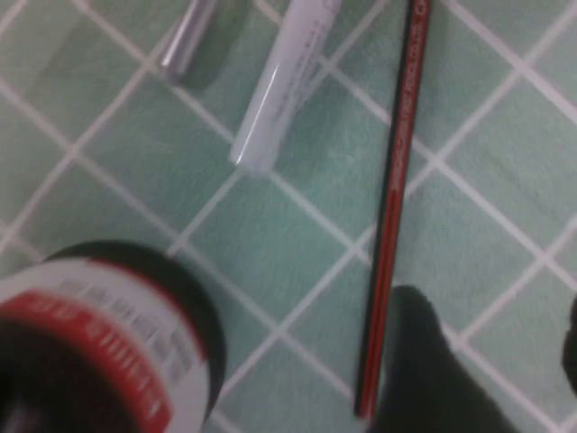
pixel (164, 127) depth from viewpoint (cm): 19.1
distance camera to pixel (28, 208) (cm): 19.8
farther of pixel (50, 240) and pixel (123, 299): pixel (50, 240)
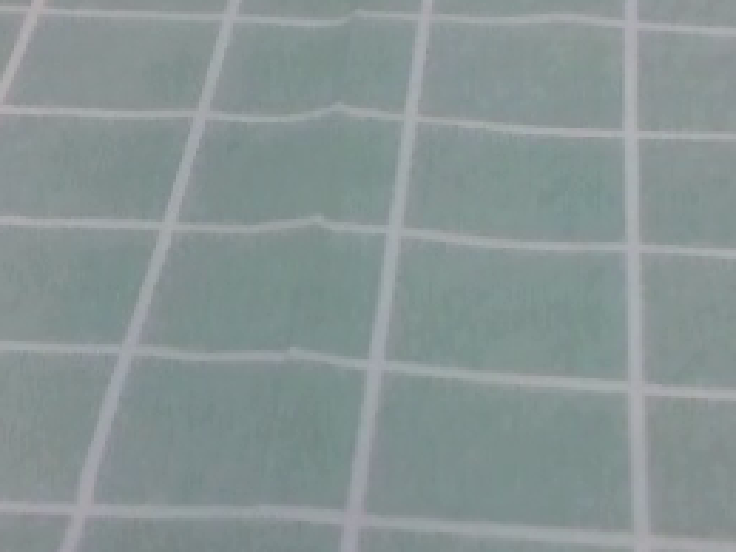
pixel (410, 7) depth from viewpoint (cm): 42.5
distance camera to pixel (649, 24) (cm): 41.6
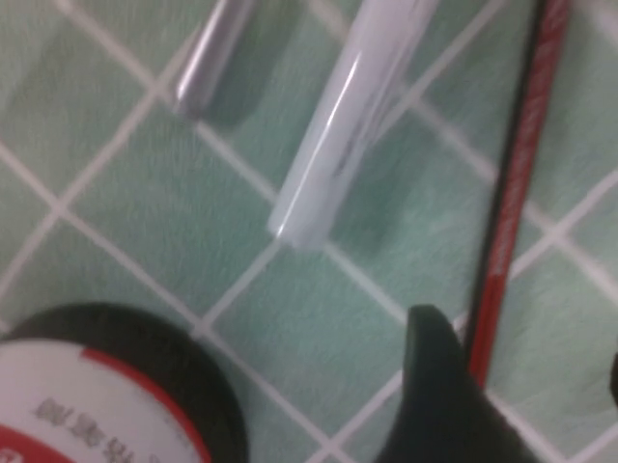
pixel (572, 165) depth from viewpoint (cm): 15.0
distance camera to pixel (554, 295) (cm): 15.6
